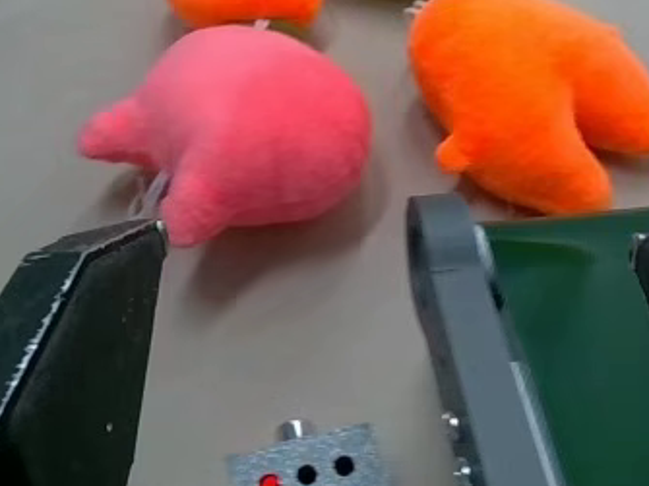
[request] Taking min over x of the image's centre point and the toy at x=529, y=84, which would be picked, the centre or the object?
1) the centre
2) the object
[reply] 1) the centre
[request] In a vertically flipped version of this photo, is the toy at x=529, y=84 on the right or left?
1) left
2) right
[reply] 2) right
